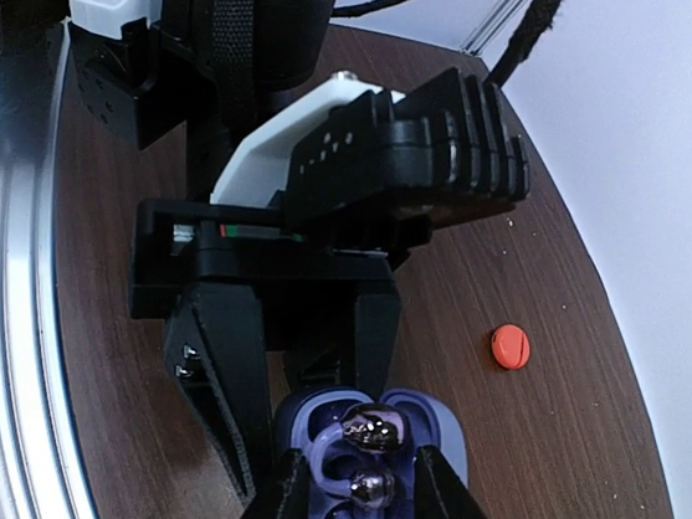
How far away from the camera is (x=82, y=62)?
171 millimetres

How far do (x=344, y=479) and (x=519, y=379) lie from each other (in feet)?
1.301

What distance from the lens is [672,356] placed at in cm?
51.0

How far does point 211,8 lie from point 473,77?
0.105 metres

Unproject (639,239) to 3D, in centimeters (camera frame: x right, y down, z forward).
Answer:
(46.0, -2.8, 55.2)

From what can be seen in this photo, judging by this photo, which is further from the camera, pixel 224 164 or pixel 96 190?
pixel 96 190

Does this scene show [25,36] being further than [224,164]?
Yes

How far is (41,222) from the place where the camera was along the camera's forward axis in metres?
0.286

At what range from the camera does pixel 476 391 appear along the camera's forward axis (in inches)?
15.81

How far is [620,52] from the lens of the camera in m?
0.524

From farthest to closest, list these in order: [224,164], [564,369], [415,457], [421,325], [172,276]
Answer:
[564,369] > [421,325] > [224,164] > [172,276] > [415,457]

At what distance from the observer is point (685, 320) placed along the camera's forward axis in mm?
493

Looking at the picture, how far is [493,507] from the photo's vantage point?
1.156 ft

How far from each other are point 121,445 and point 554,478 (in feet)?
1.438

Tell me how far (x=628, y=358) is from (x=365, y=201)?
0.668 metres

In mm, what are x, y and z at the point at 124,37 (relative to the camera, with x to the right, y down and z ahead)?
(-99, -97, 151)

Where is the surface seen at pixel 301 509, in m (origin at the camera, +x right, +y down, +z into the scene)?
(-0.010, 0.055, 0.081)

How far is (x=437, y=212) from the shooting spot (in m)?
0.089

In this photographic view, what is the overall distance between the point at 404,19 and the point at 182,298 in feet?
2.341

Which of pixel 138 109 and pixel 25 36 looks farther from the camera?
pixel 25 36

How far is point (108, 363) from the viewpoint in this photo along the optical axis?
27.3 cm

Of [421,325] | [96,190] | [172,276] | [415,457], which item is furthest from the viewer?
[421,325]

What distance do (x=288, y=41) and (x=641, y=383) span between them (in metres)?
0.713
